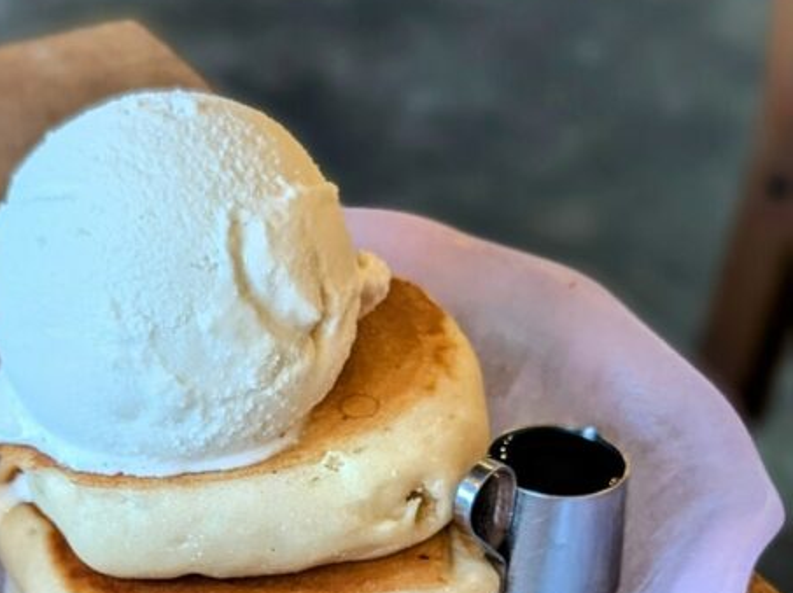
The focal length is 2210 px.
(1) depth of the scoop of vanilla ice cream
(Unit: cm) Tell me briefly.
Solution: That's 40.8 centimetres.
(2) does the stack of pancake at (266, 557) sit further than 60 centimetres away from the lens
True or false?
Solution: false
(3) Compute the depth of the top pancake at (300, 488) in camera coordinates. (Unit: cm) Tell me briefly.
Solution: It's roughly 42.2 centimetres from the lens.
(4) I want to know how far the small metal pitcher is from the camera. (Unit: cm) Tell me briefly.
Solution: 42.5 centimetres or so.
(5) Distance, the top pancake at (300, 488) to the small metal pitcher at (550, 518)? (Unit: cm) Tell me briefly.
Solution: Best guess: 4.8 centimetres.
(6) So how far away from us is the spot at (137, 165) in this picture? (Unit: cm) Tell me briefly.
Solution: Its depth is about 41.1 centimetres.
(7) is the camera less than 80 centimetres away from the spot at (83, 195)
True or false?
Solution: true
